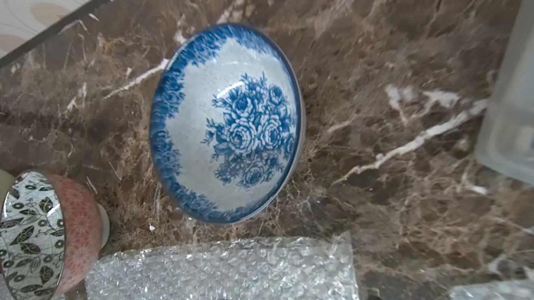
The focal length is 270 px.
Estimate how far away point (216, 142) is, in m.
0.220
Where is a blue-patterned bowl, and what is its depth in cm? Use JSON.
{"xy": [227, 119], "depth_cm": 22.1}
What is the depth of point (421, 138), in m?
0.175
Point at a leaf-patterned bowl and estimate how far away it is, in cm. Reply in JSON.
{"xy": [53, 227], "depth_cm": 29.4}
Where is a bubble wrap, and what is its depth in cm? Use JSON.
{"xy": [286, 283], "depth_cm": 20.6}
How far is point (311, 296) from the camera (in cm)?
19.7
